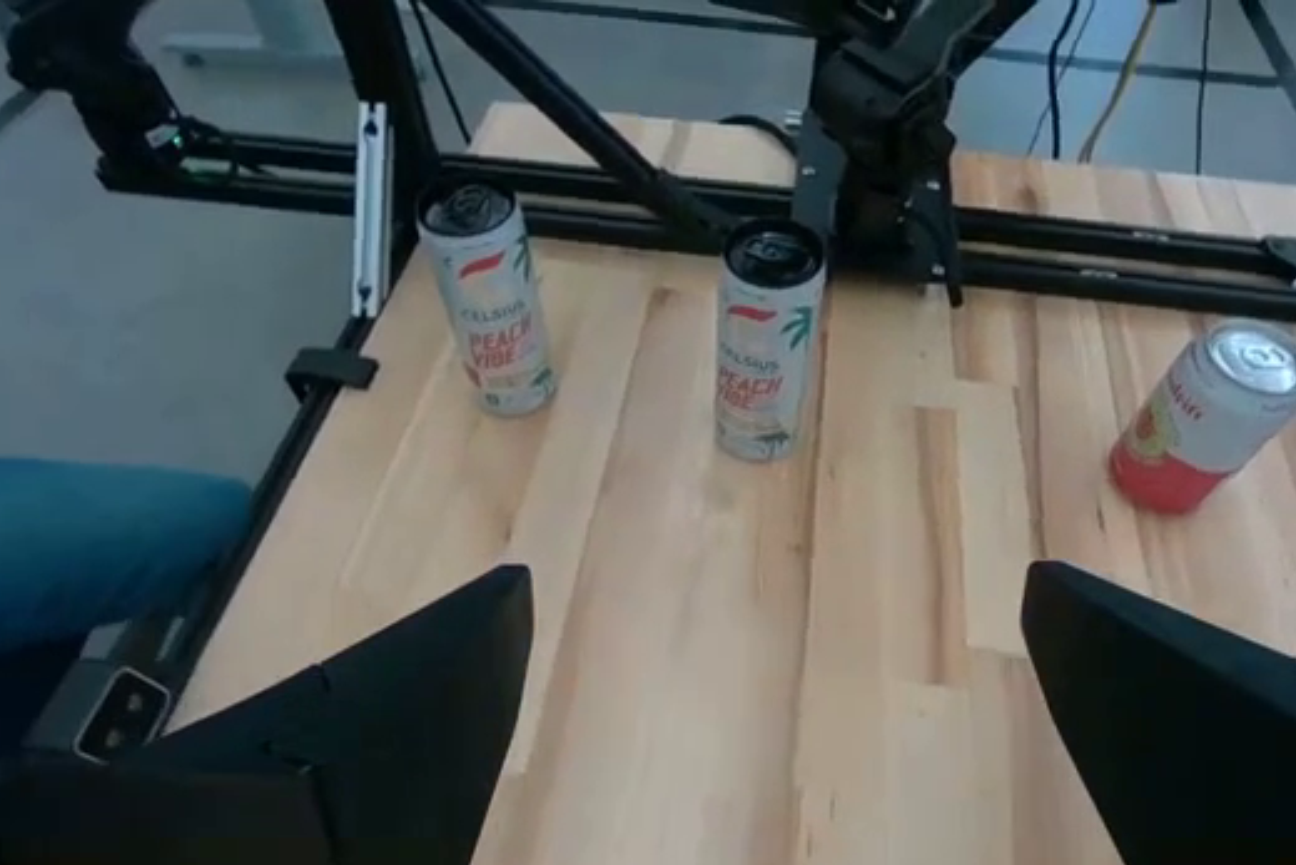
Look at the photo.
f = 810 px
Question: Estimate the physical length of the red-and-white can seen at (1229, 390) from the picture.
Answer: about 12.7 cm

